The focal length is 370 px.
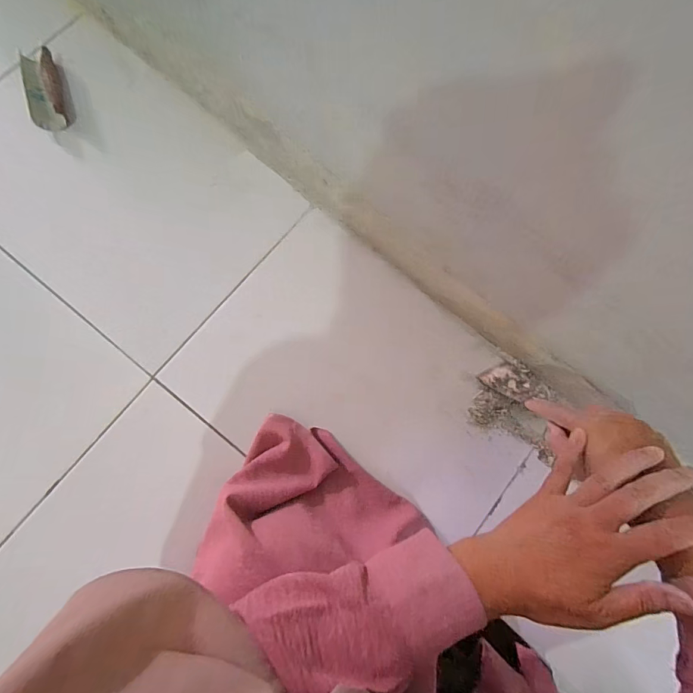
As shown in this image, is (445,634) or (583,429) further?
(583,429)

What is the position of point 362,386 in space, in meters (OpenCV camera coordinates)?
(0.020, 0.049, 0.460)

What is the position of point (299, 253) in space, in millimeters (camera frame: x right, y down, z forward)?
(-60, -120, 474)

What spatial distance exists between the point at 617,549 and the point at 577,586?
0.038 meters

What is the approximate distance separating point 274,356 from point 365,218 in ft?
0.658

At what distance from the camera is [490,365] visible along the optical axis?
0.463 metres

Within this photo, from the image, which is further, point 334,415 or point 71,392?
point 71,392

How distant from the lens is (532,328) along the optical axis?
0.382 metres

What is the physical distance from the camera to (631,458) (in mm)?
286

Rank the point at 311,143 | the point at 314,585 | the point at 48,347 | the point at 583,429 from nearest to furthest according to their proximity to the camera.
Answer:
1. the point at 314,585
2. the point at 583,429
3. the point at 311,143
4. the point at 48,347

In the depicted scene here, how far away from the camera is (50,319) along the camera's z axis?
21.02 inches

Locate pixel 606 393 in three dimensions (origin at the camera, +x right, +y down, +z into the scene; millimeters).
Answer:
(264, 48, 379)

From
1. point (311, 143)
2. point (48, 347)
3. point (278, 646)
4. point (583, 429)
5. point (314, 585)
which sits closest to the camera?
point (278, 646)

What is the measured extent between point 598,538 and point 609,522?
0.046 feet

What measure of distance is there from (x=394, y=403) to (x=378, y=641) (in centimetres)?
23.9

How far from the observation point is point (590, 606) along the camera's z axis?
25.2 cm

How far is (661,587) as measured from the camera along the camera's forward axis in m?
0.242

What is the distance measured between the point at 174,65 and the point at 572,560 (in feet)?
2.111

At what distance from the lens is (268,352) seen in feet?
1.527

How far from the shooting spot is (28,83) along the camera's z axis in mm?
448

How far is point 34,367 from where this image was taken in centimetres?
53.2

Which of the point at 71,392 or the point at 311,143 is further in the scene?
the point at 71,392

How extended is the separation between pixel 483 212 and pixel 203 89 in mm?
379
